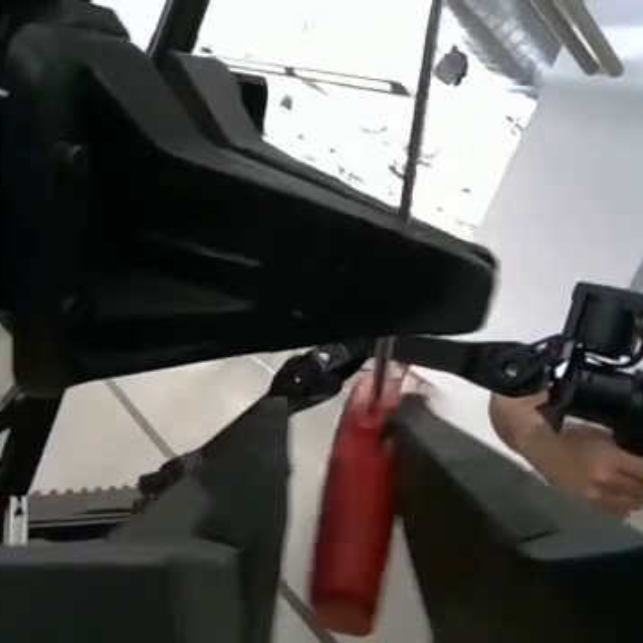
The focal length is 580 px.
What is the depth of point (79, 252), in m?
0.098
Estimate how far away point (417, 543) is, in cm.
9.0
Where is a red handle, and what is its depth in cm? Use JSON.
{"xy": [350, 501], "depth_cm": 9.8}
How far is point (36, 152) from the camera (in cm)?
8.8
